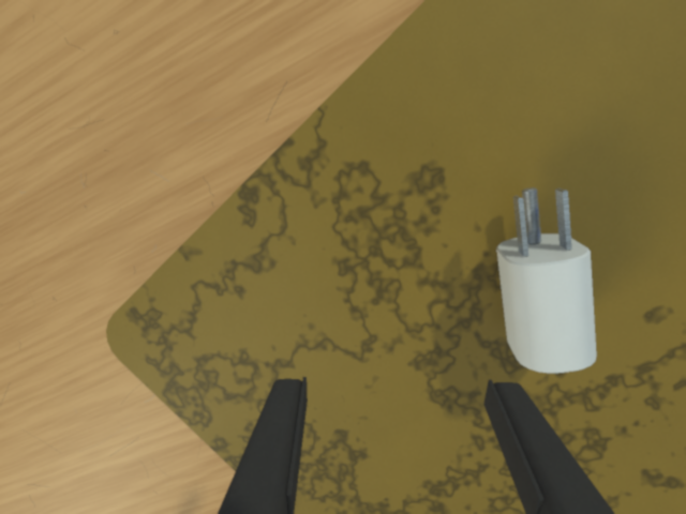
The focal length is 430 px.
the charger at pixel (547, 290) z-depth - 12.9 cm
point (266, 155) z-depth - 16.2 cm
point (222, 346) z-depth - 18.7 cm
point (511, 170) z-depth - 15.2 cm
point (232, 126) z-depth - 16.1 cm
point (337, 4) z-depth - 14.5 cm
